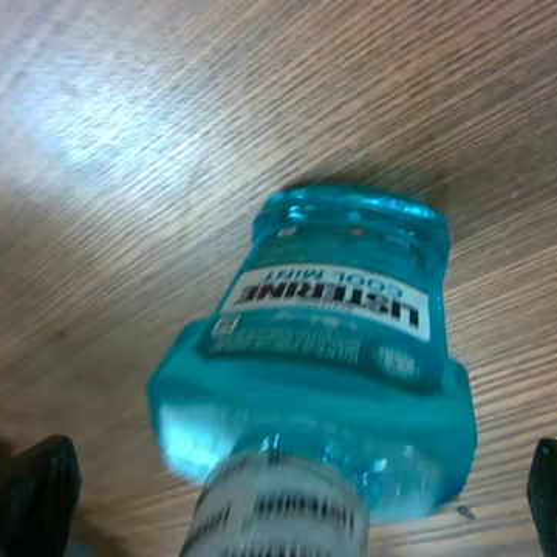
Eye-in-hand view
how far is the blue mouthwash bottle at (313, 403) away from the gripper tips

Distance is 1 cm.

